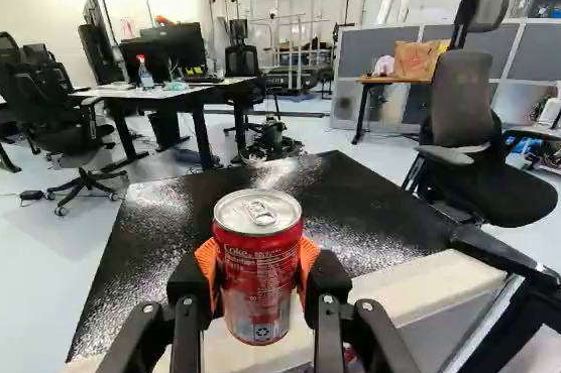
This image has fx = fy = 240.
width across the red metal can:
1.9 in
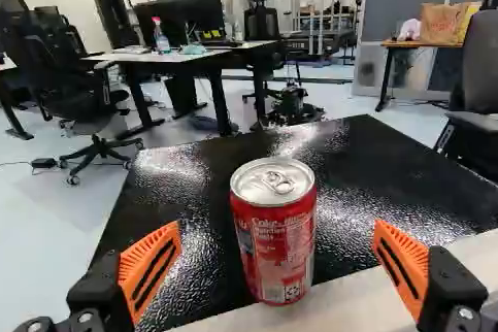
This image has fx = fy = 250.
width across the red drink can:
2.0 in
